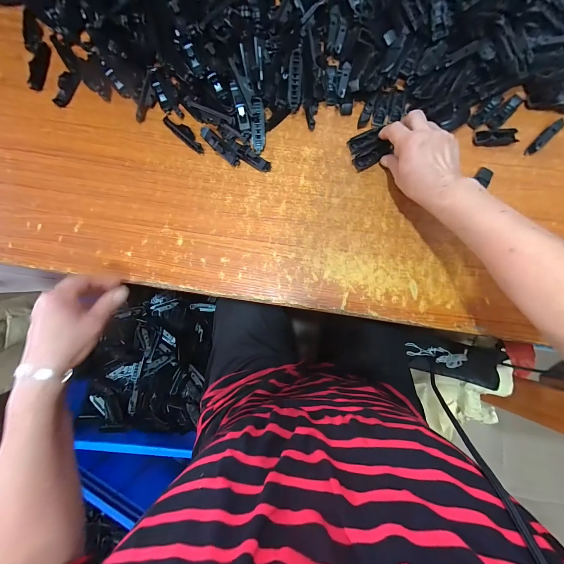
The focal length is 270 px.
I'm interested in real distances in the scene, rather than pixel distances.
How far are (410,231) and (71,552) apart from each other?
54.5cm

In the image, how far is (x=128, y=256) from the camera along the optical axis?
398mm

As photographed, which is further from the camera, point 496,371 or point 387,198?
point 496,371

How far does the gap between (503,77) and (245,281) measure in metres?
0.494

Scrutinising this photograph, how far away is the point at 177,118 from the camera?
0.428m

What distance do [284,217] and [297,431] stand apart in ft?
0.945

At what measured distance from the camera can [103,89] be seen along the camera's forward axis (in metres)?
0.409

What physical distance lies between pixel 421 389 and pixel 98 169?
842 mm

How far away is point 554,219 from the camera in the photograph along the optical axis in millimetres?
403

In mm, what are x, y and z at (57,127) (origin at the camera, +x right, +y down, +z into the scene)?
(-357, -245, 424)

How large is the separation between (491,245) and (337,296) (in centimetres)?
18.6

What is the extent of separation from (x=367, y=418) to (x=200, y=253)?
306 mm

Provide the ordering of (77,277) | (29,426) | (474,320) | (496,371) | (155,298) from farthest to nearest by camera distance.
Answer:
1. (155,298)
2. (496,371)
3. (474,320)
4. (77,277)
5. (29,426)

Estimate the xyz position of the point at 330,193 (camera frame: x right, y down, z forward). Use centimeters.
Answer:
(7.6, -13.7, 41.3)

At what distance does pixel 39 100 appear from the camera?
1.407ft

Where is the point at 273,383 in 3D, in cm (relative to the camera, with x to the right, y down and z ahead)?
(-1.4, 16.5, 43.5)

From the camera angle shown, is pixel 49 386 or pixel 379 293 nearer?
pixel 49 386

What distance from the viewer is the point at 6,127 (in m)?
0.420

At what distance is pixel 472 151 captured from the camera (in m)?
0.417

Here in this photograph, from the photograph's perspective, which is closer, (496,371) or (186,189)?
(186,189)

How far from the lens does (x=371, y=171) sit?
0.417 meters

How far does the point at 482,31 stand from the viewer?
0.403 m

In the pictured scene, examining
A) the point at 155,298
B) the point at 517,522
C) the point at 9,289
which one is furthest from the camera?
the point at 9,289
